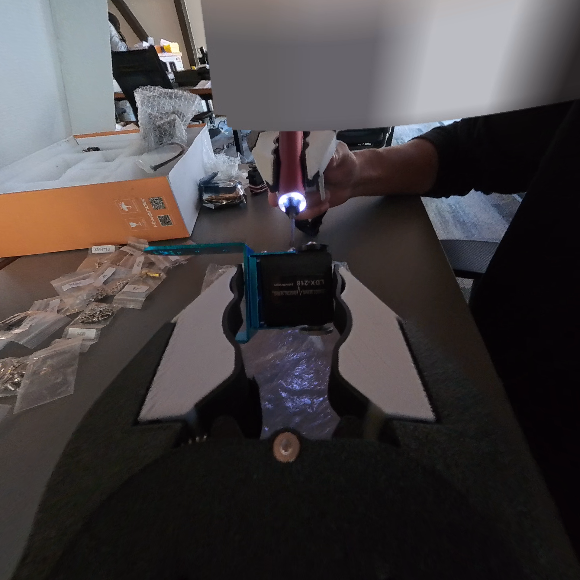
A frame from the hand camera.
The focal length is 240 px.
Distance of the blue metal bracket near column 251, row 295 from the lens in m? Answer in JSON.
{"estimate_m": 0.132}

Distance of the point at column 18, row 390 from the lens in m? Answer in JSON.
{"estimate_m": 0.202}

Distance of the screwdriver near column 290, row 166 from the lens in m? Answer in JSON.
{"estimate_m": 0.174}

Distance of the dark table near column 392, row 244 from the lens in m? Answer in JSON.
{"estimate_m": 0.321}

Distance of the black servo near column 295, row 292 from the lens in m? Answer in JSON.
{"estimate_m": 0.133}

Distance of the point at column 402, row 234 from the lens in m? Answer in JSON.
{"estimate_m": 0.337}

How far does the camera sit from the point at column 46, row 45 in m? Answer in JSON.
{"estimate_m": 0.405}

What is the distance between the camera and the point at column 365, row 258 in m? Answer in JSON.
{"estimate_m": 0.304}

